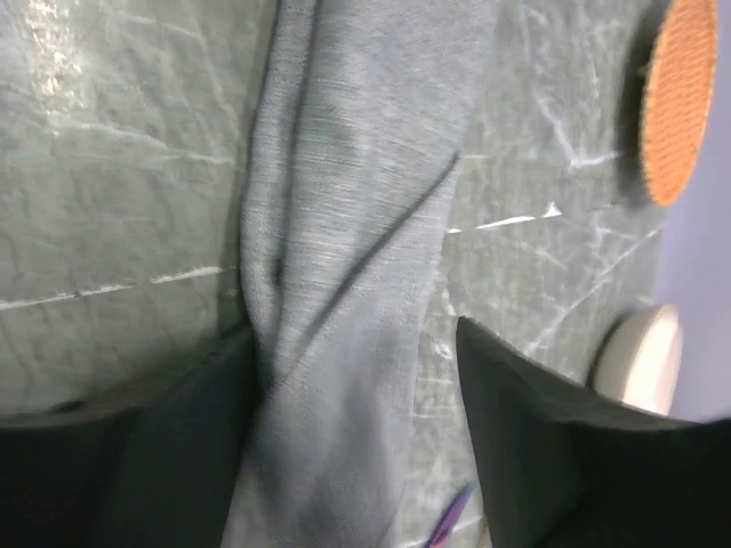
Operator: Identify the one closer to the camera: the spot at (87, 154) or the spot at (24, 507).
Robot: The spot at (24, 507)
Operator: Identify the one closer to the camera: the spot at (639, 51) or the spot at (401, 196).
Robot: The spot at (401, 196)
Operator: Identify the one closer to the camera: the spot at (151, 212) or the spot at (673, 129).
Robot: The spot at (151, 212)
